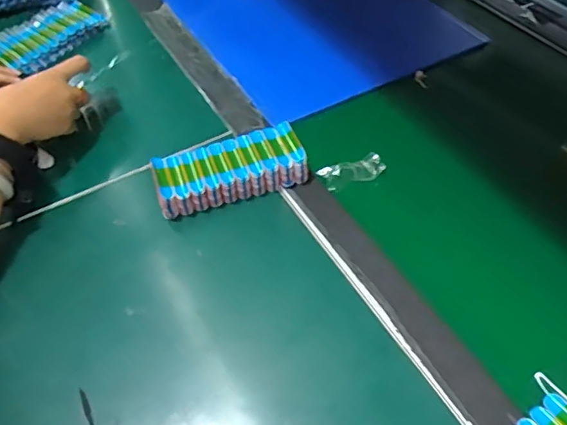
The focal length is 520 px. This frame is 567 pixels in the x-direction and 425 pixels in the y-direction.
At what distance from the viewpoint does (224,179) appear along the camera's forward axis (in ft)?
1.706

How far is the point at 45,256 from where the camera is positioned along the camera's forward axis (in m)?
0.497

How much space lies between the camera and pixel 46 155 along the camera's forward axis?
0.571 metres

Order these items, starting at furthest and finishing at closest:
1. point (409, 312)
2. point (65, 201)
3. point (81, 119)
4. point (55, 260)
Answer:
point (81, 119)
point (65, 201)
point (55, 260)
point (409, 312)

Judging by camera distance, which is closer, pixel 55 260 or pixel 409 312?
pixel 409 312

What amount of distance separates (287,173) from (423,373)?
0.235 metres

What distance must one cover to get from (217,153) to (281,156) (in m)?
0.068

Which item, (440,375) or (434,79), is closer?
(440,375)

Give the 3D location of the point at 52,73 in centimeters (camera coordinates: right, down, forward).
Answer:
(-24.5, -14.7, 54.7)

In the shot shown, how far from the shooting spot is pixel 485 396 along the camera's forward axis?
0.393 metres

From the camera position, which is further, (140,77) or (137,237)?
(140,77)

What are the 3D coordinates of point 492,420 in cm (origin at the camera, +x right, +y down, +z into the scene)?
(15.4, 15.3, 38.0)

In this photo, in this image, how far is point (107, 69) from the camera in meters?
0.643

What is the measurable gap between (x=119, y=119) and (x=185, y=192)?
182 mm

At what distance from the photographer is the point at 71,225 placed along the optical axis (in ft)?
1.735

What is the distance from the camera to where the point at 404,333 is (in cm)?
43.3

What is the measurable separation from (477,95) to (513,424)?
1.590ft

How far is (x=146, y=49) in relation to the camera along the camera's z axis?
69.6cm

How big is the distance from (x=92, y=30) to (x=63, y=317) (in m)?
0.461

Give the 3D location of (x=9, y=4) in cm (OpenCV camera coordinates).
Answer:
(-43.6, -33.1, 82.1)

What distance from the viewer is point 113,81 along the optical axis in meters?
0.650

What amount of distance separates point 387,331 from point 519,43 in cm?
71.8

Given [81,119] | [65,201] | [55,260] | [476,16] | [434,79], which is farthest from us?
[476,16]
